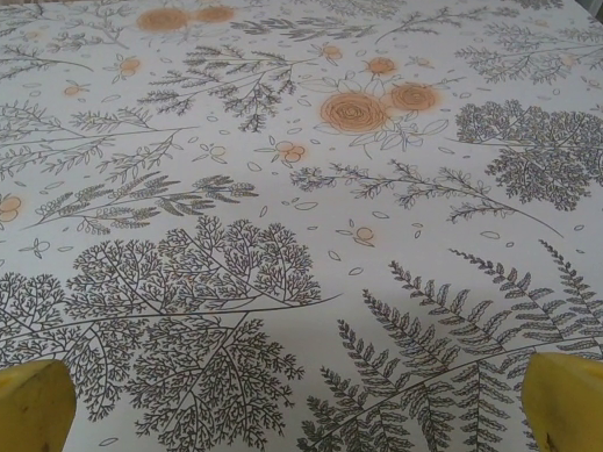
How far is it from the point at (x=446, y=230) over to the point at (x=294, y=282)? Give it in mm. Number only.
78

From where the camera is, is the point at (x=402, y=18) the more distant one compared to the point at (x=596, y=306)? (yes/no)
yes

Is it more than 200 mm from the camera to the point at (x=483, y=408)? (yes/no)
no

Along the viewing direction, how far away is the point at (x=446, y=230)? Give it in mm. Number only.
217

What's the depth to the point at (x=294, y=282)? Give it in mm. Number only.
197

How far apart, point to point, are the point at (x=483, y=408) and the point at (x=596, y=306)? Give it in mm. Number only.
72

